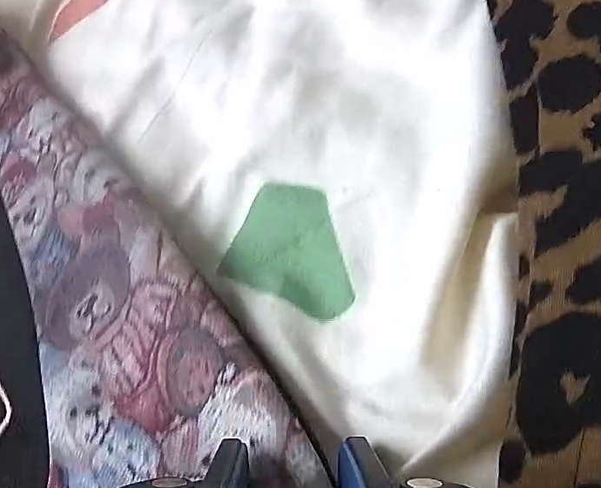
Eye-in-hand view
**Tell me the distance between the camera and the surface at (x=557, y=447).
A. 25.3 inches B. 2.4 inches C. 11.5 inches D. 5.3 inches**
D. 5.3 inches

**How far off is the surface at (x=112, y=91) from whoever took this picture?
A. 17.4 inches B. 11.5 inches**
B. 11.5 inches

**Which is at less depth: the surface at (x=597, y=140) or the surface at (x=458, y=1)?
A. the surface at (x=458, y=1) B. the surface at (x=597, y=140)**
B. the surface at (x=597, y=140)

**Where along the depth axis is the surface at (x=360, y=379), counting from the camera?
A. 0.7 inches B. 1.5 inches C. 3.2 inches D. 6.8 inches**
D. 6.8 inches

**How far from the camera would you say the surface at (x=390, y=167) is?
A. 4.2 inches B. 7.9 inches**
B. 7.9 inches

